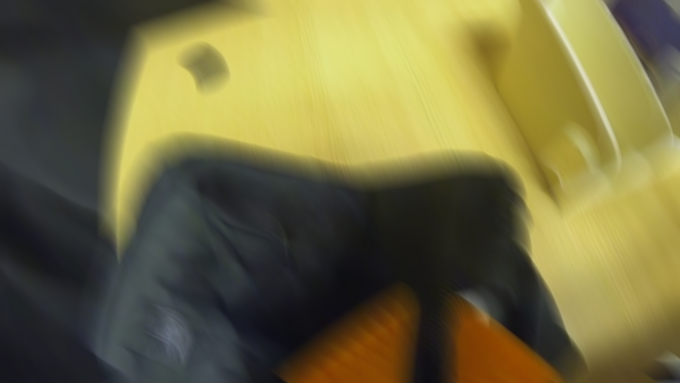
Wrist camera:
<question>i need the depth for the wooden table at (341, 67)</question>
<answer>45.5 cm</answer>
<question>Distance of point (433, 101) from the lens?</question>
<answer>42.0 cm</answer>
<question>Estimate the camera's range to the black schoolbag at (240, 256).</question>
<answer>32.4 cm</answer>
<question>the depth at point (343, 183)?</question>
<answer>34.0 cm</answer>
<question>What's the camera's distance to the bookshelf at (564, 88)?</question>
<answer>27.4 cm</answer>
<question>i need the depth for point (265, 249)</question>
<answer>32.3 cm</answer>
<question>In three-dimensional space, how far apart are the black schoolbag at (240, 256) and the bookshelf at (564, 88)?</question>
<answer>35.7 cm</answer>
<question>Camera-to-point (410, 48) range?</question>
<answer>46.0 cm</answer>
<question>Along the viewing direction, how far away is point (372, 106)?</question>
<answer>42.6 cm</answer>
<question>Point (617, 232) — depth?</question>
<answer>32.8 cm</answer>
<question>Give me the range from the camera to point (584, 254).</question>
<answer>32.5 cm</answer>
